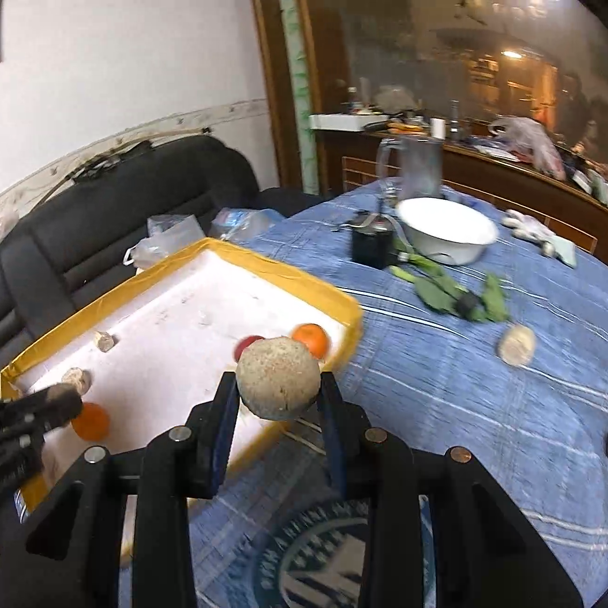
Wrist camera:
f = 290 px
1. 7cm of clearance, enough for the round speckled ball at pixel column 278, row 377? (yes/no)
Yes
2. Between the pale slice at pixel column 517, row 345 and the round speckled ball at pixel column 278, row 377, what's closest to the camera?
The round speckled ball
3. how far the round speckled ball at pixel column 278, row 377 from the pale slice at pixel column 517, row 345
About 24.3cm
